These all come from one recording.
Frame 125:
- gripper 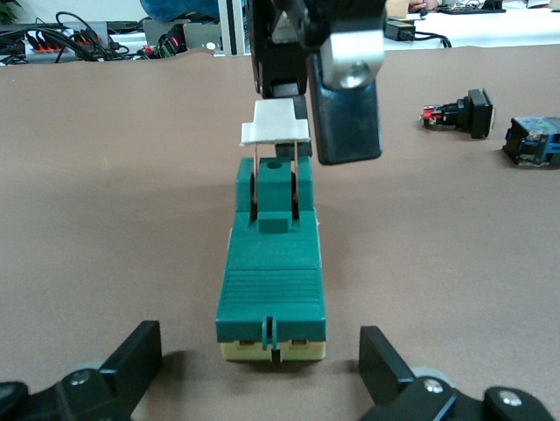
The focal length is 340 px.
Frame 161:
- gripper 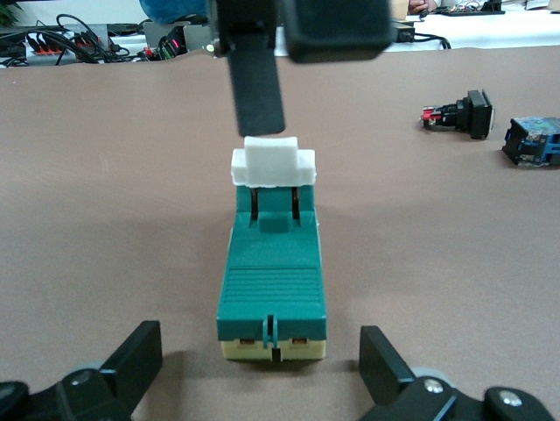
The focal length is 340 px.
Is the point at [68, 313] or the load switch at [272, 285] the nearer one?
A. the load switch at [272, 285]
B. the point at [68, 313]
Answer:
A
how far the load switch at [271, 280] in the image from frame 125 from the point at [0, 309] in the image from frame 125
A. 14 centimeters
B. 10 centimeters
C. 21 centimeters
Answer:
A
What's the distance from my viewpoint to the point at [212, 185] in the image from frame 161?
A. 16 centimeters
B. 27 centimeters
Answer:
B
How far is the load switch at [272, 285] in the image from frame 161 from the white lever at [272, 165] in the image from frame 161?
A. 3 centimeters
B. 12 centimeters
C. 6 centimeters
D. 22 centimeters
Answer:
C
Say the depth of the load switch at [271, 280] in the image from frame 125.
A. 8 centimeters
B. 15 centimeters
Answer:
B
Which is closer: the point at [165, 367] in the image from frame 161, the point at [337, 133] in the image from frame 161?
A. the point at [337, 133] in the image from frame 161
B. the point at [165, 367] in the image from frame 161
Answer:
B
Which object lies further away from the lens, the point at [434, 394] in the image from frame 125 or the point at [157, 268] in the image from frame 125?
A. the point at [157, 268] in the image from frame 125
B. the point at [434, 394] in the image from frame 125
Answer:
A
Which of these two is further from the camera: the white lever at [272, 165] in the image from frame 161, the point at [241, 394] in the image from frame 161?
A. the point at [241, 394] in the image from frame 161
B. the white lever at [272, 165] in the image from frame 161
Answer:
B
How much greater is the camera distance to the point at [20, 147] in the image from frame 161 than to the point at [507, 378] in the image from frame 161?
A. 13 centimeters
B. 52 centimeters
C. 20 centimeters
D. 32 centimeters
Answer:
C
